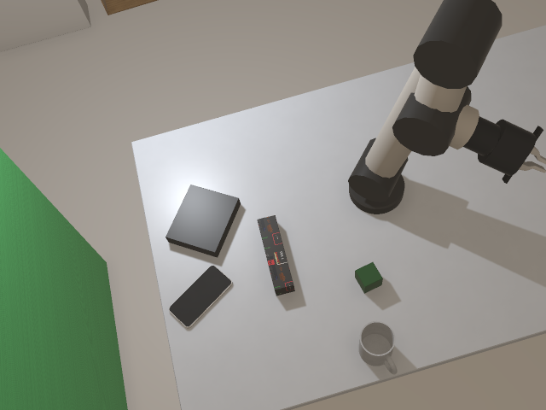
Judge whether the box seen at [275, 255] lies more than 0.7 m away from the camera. yes
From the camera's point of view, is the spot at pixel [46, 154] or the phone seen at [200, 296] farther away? Ranking the phone seen at [200, 296] and the spot at pixel [46, 154] by depth, the farther comes out as the spot at pixel [46, 154].
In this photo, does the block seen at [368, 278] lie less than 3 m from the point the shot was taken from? yes
